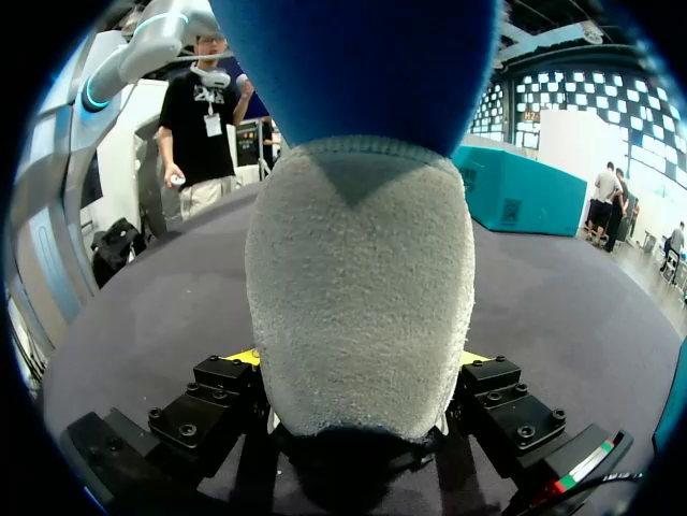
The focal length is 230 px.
Depth of the surface at x=479, y=321 from the viewer? Give it in centimetres. Roughly is fine. Don't use digits.
Answer: Sixteen centimetres.
Do you think the surface at x=171, y=259 or the surface at x=454, y=288 is closer to the camera?
Answer: The surface at x=454, y=288.
How far off is the surface at x=472, y=344 from whoever took this picture? Give it in centimetres. Roughly is fine. Don't use digits.
Answer: Fourteen centimetres.
